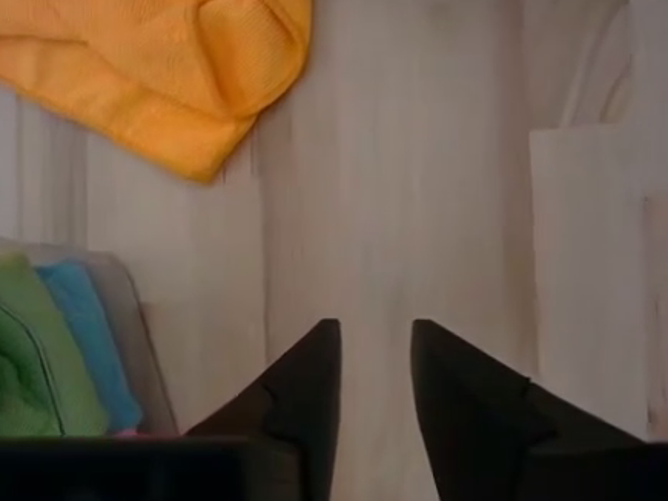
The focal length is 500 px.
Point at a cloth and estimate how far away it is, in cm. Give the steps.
Pixel: (66, 280)
Edge pixels: (58, 263), (133, 428)
Span in the image = sqrt((133 - 58)^2 + (428 - 263)^2) = 181 px
Actual span: about 10.1 cm
Distance from the camera = focal length * actual span / span in the image = 500 * 10.1 / 181 = 27.9 cm
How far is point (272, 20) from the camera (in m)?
0.25
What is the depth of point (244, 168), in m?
0.27
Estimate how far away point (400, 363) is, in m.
0.25
